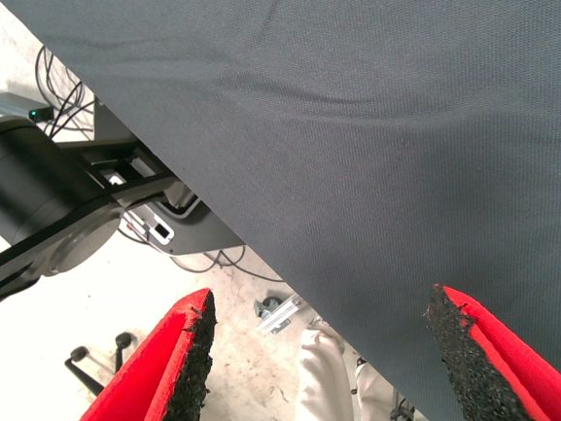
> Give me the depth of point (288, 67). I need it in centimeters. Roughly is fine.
It's 15 cm away.
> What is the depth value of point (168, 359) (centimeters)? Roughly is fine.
The depth is 7 cm.
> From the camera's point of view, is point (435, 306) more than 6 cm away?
Yes
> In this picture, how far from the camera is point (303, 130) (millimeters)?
Depth: 163 mm.
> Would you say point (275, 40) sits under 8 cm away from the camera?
No
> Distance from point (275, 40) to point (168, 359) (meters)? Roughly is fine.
approx 0.13 m
